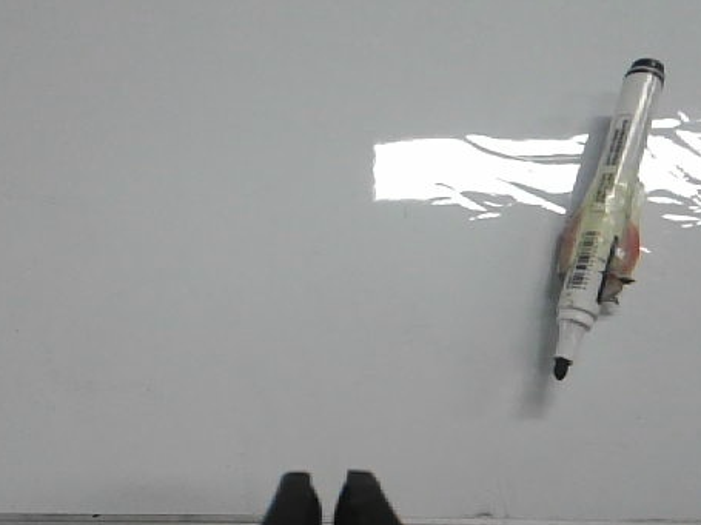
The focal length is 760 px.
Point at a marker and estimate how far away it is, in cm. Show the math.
Location: (598, 250)
Endpoints: (572, 362), (648, 59)
Size in the image = sqrt((648 - 572)^2 + (362 - 59)^2) = 312 px
Actual size ≈ 12.7 cm
Distance from the camera = focal length * actual size / size in the image = 760 * 12.7 / 312 = 30.9 cm
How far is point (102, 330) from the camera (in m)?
0.296
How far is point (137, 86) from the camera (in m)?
0.328
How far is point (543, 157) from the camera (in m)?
0.322
